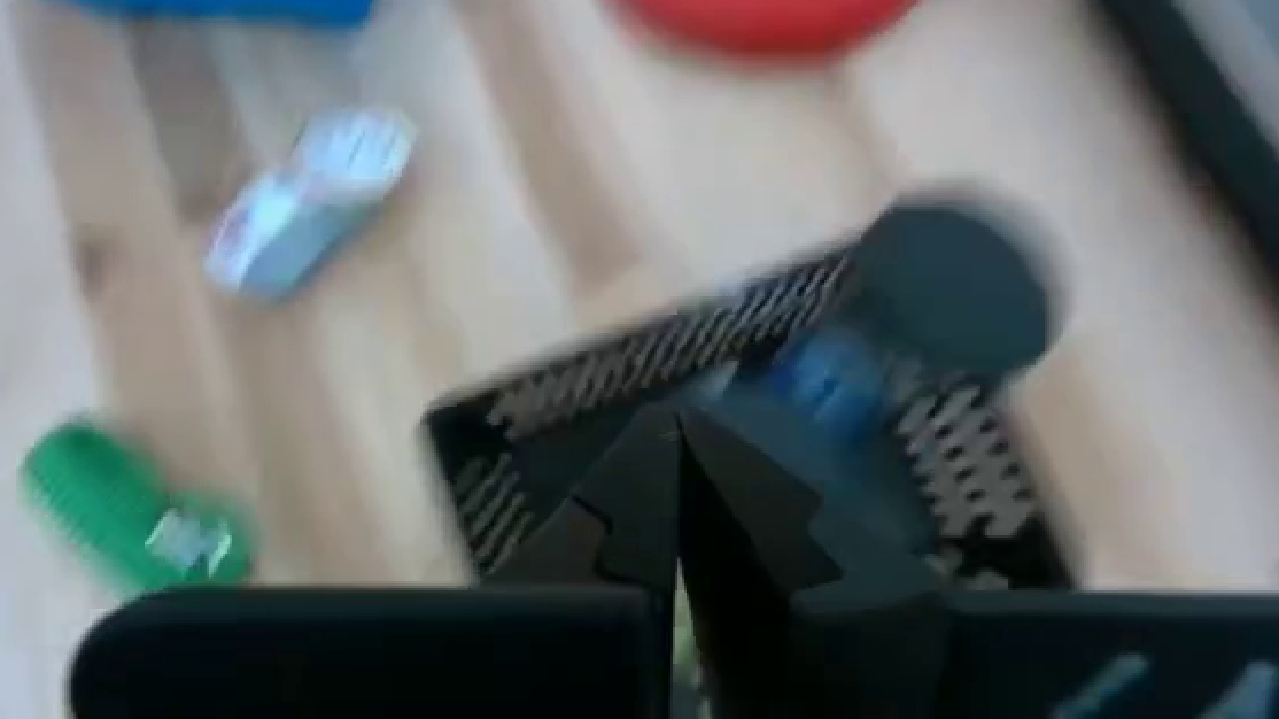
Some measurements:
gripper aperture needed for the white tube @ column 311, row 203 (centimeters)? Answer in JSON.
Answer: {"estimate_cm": 4}
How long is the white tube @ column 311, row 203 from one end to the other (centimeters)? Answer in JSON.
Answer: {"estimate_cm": 9}
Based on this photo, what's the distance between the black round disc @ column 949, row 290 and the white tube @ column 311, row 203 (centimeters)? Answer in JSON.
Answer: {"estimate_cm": 20}
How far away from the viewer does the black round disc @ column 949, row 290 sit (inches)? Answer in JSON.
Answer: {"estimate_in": 6}
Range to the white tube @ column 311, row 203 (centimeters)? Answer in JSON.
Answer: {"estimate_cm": 25}
